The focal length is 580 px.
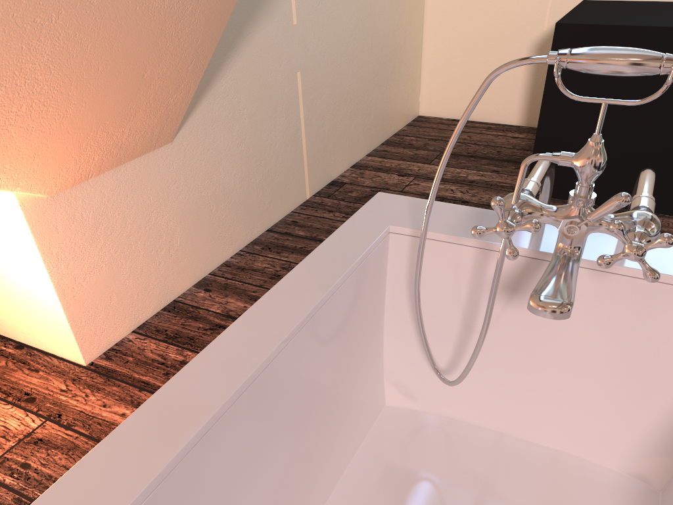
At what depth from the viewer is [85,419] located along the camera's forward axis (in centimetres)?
164

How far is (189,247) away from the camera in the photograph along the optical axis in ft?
7.04

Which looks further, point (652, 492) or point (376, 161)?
point (376, 161)

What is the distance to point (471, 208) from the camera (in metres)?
1.17

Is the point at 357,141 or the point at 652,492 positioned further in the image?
the point at 357,141

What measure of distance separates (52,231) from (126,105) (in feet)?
1.33

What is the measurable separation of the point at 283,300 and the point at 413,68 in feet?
10.5

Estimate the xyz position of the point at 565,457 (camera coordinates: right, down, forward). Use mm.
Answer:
(434, 345, 1103)

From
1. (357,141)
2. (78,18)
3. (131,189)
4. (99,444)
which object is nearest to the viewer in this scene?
(99,444)

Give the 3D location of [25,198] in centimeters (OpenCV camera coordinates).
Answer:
(-80, -20, 150)

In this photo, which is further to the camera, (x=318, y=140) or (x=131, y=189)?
(x=318, y=140)

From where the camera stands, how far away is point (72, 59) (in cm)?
119

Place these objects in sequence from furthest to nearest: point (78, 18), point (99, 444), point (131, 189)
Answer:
point (131, 189) → point (78, 18) → point (99, 444)

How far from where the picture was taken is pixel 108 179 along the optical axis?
1.73 meters

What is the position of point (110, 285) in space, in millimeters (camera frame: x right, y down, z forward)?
(-713, 31, 1840)

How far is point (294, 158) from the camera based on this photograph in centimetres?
267

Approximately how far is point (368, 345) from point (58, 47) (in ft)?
2.75

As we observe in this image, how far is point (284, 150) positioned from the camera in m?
2.58

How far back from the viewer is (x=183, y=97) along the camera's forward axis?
1.74 metres

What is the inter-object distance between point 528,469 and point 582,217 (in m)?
0.54

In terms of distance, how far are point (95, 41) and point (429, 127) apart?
2.87m

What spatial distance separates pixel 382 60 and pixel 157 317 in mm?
2051

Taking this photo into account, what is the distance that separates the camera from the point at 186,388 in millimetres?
746
